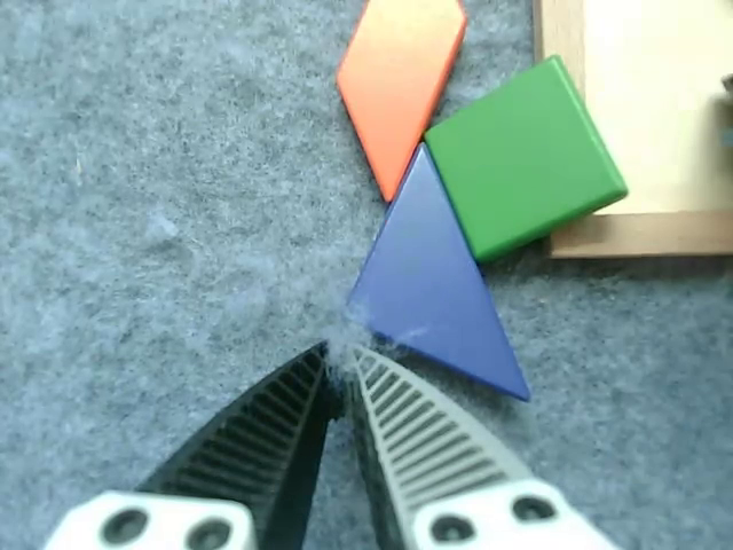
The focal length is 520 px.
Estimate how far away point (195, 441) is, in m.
0.092
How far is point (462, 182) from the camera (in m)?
0.122
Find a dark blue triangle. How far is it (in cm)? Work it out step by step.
Position in the image: (441, 287)
Edges: (361, 321), (479, 270)
Apparent size = sqrt((479 - 361)^2 + (321 - 270)^2) = 129 px
True size ≈ 3.0 cm
Distance from the camera = focal length * true size / apparent size = 520 * 3.0 / 129 = 12.1 cm
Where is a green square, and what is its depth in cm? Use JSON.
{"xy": [525, 155], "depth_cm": 11.6}
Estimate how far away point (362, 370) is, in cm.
11.5
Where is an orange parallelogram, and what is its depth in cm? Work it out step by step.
Position in the image: (401, 80)
Edges: (340, 65), (436, 106)
Apparent size = sqrt((436 - 340)^2 + (106 - 65)^2) = 104 px
True size ≈ 2.6 cm
Distance from the camera = focal length * true size / apparent size = 520 * 2.6 / 104 = 13.0 cm
